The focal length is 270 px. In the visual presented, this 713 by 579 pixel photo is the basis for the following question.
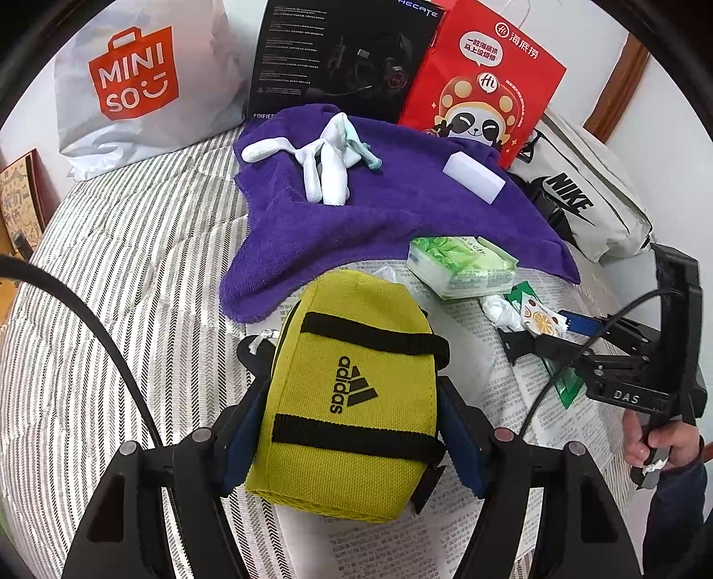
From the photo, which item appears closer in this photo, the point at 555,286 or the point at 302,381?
the point at 302,381

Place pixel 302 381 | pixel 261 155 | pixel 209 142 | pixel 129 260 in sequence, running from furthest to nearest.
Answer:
pixel 209 142 > pixel 261 155 > pixel 129 260 > pixel 302 381

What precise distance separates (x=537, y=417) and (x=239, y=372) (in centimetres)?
21.1

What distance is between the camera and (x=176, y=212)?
0.182 meters

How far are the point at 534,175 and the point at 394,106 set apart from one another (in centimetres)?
27.7

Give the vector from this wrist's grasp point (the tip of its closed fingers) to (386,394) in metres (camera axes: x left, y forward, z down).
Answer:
(-0.013, -0.033, -0.003)

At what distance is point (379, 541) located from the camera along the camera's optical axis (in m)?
0.101

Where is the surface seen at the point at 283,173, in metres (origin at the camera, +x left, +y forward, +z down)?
(0.050, 0.178, -0.099)

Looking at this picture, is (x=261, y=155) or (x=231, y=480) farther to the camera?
(x=261, y=155)

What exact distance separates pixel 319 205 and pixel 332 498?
0.507 ft

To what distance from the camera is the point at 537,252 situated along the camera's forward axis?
0.816ft

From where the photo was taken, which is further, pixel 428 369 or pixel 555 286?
pixel 555 286

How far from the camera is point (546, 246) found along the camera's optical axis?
0.810 ft

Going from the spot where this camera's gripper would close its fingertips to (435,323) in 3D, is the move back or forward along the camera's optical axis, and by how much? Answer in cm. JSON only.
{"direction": "forward", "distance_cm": 5.4}

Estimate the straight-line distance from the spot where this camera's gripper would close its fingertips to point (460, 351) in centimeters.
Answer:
8.9

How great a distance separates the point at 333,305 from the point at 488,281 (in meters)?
0.122

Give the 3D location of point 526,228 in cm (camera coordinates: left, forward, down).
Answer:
(-22.8, 29.5, -10.6)

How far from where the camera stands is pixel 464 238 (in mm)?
194

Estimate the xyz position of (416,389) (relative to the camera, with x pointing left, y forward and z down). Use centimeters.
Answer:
(-2.5, 10.1, 3.1)

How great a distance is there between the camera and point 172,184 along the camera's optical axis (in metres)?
0.198

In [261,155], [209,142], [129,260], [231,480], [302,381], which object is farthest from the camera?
[209,142]

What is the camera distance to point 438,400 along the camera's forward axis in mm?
101

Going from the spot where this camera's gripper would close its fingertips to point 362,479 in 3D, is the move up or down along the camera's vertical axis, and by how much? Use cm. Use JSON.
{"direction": "down", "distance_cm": 2.1}

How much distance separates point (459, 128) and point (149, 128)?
40.3cm

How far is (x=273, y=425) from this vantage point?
0.084m

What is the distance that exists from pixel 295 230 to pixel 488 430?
140 millimetres

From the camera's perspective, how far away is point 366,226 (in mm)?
172
